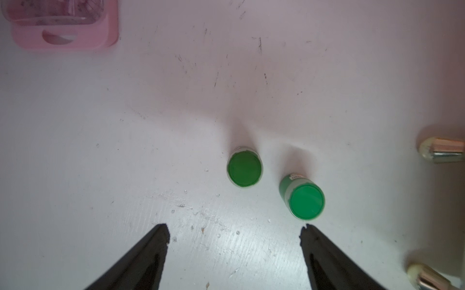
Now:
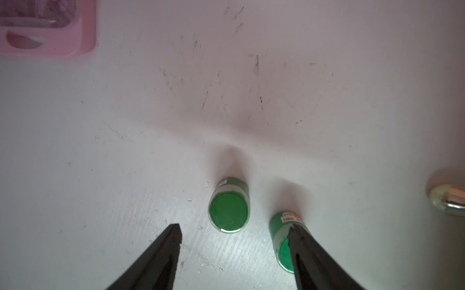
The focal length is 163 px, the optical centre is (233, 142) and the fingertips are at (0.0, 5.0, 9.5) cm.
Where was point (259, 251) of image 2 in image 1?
[271, 213]
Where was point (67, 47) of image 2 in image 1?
[94, 41]
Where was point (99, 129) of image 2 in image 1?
[124, 112]
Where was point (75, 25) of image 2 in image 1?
[102, 21]
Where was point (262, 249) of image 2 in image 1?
[274, 211]
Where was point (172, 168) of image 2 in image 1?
[190, 143]
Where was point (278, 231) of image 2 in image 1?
[288, 187]
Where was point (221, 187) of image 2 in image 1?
[236, 150]
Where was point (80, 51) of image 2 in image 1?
[106, 44]
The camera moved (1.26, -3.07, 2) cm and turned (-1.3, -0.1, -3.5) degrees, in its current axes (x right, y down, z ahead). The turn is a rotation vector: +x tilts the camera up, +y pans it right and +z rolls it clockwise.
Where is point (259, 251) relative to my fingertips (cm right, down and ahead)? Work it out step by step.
Same point in image 1: (271, 213)
Lens distortion: small
With the camera's turn undone = (271, 213) rotated by (1.3, 0.1, 3.5) degrees = (267, 211)
Shift in y = 211 - 251 = -40 px
Pixels from centre = 211 - 142 = 69 px
Depth = (focal length × move down - pixels from centre × move ahead) / shift = (163 × (-3.07) - 69 × 2) / (-40) = (-500.41 - 138) / (-40) = -638.41 / (-40) = 16.0 cm
Right of the camera ≈ 2.5 cm
Down from the camera ≈ 10.1 cm
From the fingertips = (right, down, depth) - fingertips = (2.5, 10.1, 16.0) - (0.0, 5.0, 9.5) = (2.5, 5.1, 6.5) cm
Would closing now pinch that exact spot? no
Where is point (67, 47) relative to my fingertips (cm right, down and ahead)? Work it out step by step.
Same point in image 1: (94, 41)
Lens distortion: small
With the camera's turn undone = (94, 41) rotated by (1.3, 0.1, 3.5) degrees = (99, 28)
Shift in x = 99 - 67 = 32 px
Pixels from centre = 99 - 233 = -134 px
Depth = (focal length × move right - pixels from centre × move ahead) / shift = (163 × 1.26 - (-134) × 2) / 32 = (205.38 - (-268)) / 32 = 473.38 / 32 = 14.8 cm
Right of the camera ≈ -15.2 cm
Down from the camera ≈ -8.2 cm
From the fingertips = (right, down, depth) - fingertips = (-15.2, -8.2, 14.8) - (0.0, 5.0, 9.5) = (-15.2, -13.2, 5.3) cm
Would closing now pinch that exact spot? no
